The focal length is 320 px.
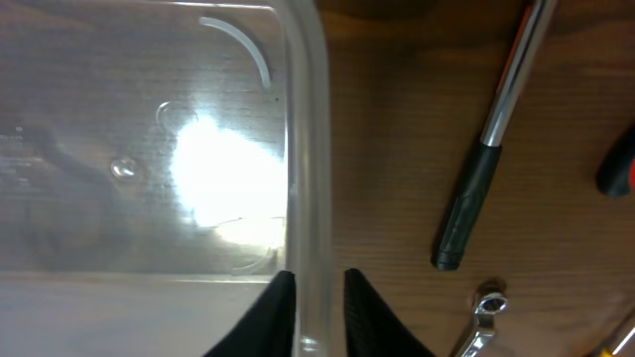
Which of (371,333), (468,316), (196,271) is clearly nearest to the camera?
(371,333)

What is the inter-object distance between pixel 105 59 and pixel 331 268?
163mm

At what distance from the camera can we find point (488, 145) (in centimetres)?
15.2

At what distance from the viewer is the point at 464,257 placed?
0.653 ft

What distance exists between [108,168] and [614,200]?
0.909 feet

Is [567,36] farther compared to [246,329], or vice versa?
[567,36]

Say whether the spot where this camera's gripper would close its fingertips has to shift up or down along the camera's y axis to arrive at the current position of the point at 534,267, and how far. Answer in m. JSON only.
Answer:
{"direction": "down", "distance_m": 0.023}

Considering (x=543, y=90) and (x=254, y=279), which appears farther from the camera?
(x=254, y=279)

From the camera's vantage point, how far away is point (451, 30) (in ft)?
0.448

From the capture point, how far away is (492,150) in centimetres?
15.2

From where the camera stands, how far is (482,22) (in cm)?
13.5

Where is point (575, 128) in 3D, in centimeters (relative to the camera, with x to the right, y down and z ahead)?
(13.0, -2.4, 15.8)

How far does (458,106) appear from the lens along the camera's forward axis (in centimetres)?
15.3

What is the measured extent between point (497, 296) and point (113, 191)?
0.789ft

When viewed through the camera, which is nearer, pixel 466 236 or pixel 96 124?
pixel 96 124

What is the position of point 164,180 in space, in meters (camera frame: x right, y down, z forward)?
(-0.081, 0.002, 0.172)

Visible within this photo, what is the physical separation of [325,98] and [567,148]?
12.6 cm

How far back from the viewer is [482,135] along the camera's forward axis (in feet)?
0.504

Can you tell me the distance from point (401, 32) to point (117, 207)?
17.3 centimetres

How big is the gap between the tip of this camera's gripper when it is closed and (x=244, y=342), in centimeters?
4.1

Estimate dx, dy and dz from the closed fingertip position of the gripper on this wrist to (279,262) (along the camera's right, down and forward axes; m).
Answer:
(-0.022, 0.018, 0.104)

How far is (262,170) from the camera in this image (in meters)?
0.168

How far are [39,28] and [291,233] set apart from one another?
0.150 meters

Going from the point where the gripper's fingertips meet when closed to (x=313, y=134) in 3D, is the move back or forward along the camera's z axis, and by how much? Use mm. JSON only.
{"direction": "forward", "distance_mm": 63}

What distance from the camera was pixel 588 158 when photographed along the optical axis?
0.544ft

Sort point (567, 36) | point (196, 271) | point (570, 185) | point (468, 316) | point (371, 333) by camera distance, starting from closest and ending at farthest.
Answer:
point (371, 333), point (567, 36), point (570, 185), point (196, 271), point (468, 316)

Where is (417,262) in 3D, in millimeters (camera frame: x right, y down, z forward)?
(64, 53, 201)
